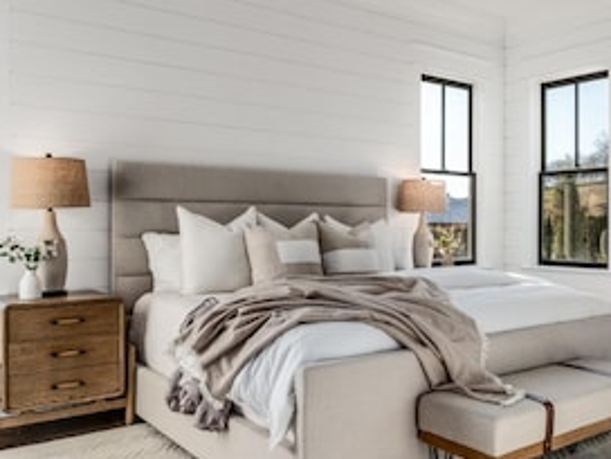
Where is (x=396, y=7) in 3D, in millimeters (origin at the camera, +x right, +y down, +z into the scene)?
(764, -1836, 5490)

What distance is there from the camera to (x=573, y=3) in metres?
5.45

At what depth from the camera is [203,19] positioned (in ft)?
15.3

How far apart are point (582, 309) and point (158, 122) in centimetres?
285

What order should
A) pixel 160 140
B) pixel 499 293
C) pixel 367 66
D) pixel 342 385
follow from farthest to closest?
1. pixel 367 66
2. pixel 160 140
3. pixel 499 293
4. pixel 342 385

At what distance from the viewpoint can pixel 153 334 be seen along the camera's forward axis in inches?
150

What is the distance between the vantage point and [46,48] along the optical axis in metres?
4.13

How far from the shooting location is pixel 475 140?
616 cm

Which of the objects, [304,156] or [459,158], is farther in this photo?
[459,158]

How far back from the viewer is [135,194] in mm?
4343

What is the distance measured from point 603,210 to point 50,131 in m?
4.19

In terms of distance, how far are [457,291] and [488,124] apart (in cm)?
308

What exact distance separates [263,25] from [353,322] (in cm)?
288

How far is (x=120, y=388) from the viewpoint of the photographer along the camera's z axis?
3.82 meters

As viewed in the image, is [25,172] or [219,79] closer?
[25,172]

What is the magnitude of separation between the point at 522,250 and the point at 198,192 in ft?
10.3

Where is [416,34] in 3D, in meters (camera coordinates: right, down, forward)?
(0.96, -1.67, 5.68)

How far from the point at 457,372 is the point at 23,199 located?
8.13ft

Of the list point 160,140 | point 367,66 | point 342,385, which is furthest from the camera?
point 367,66

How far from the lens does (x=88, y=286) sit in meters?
4.31

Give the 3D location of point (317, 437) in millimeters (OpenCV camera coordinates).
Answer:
(56, 727, 2458)

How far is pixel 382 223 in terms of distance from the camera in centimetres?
481

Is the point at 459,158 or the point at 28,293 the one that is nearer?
the point at 28,293
